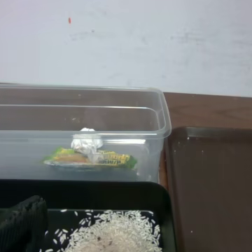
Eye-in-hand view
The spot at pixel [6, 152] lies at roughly 11.4 inches from the camera.
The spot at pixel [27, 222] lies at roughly 3.5 inches from the camera.
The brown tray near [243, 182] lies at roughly 12.5 inches from the camera.
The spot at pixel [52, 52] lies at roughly 23.0 inches from the camera.
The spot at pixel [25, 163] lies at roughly 11.8 inches from the camera.
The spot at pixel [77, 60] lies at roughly 23.2 inches from the camera.
